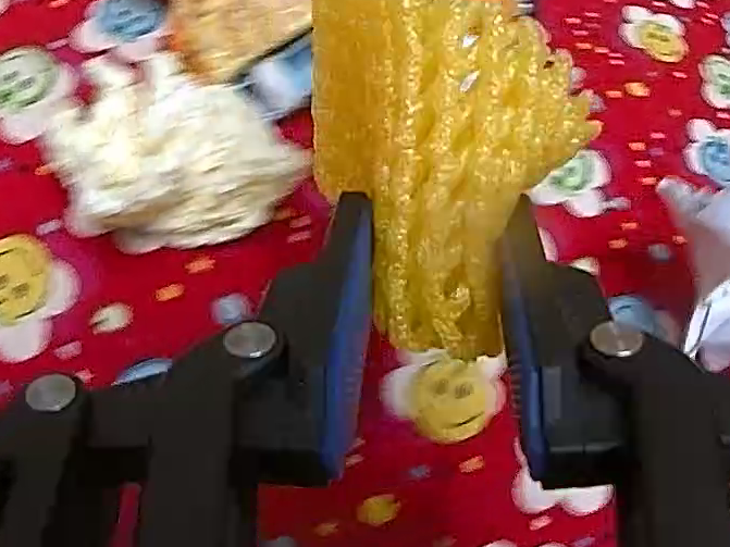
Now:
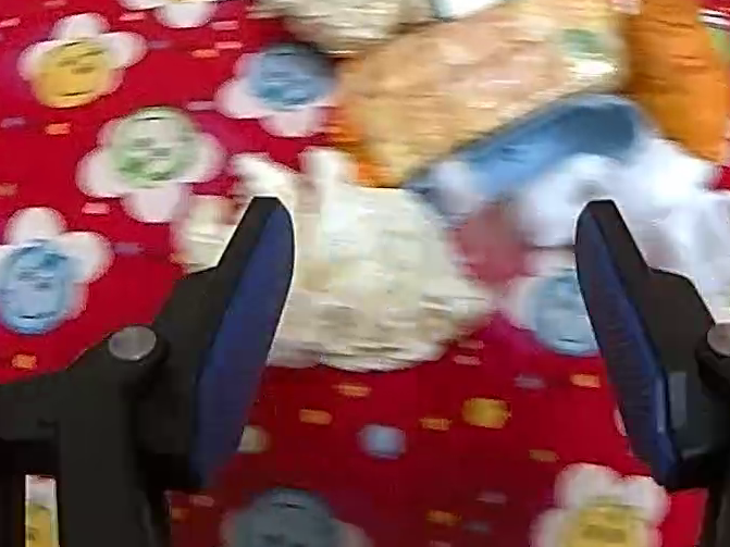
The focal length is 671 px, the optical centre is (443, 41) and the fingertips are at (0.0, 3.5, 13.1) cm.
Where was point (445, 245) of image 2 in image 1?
[265, 127]
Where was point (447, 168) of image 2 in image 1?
[265, 66]
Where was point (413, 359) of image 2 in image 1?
[247, 227]
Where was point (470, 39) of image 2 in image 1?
out of view
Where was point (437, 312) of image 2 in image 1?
[259, 179]
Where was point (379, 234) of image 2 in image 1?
[206, 124]
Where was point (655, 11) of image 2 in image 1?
out of view
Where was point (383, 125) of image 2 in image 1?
[208, 38]
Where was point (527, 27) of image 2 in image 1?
out of view
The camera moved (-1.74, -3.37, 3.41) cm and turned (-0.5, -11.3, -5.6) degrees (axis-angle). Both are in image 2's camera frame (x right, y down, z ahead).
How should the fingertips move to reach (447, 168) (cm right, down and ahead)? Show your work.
Same point in image 1: (265, 66)
Lens distortion: small
With the camera's turn undone = (265, 66) rotated by (0.5, 11.3, 5.6) degrees = (400, 49)
Disparity in y = 49 - 168 = -119 px
Pixels from centre = 49 - 41 = 8 px
Depth = (focal length × move down - pixels from centre × move ahead) / disparity = (671 × (-3.37) - 8 × 3.41) / (-119) = (-2261.27 - 27.28) / (-119) = -2288.55 / (-119) = 19.2 cm
Right of the camera = (x - centre x) × depth / focal length = (447 - 443) × 19.2 / 671 = 0.1 cm
Down from the camera = (y - centre y) × depth / focal length = (168 - 41) × 19.2 / 671 = 3.6 cm
From the fingertips = (right, down, depth) - fingertips = (0.1, 3.6, 19.2) - (0.0, 3.5, 13.1) = (0.1, 0.1, 6.1) cm
Would the fingertips close on that exact spot? no
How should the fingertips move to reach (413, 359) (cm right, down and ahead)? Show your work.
Same point in image 1: (247, 227)
Lens distortion: too large to triangulate
Depth ≈ 16.4 cm
Right of the camera ≈ -0.8 cm
Down from the camera ≈ 8.5 cm
From the fingertips = (right, down, depth) - fingertips = (-0.8, 8.5, 16.4) - (0.0, 3.5, 13.1) = (-0.8, 5.0, 3.3) cm
Would the fingertips close on that exact spot? no
